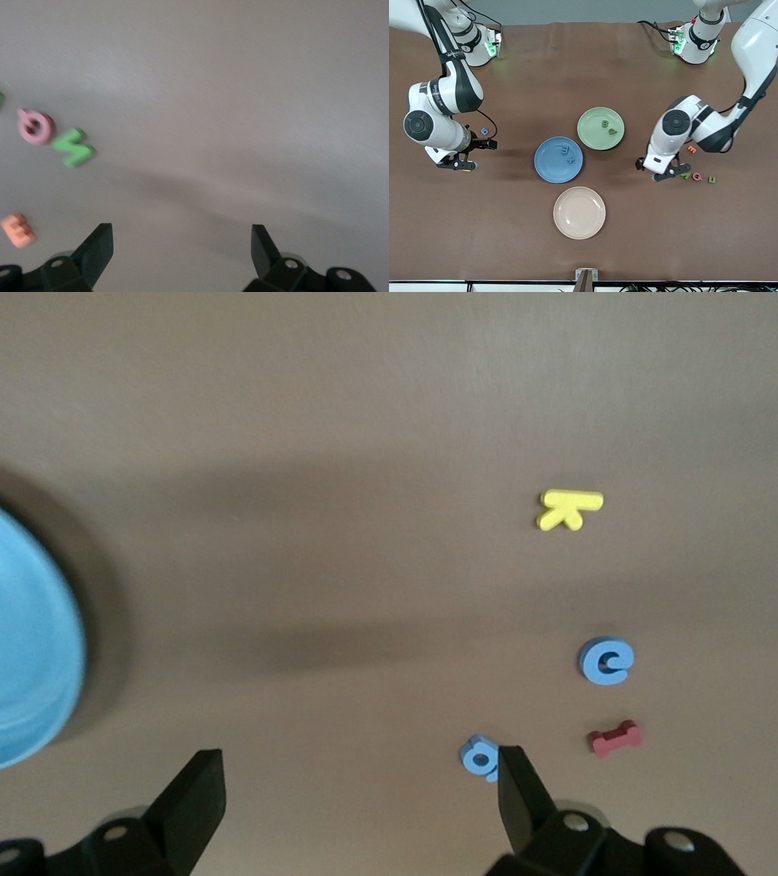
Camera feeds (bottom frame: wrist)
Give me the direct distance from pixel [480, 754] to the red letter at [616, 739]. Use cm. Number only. 9.1
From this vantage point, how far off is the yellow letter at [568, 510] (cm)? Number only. 26.3
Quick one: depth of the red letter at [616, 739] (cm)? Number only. 31.3
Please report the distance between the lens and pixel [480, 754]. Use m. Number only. 0.324
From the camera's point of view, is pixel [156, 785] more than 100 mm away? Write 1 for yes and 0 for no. 1
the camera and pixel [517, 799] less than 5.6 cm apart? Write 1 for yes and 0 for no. 0
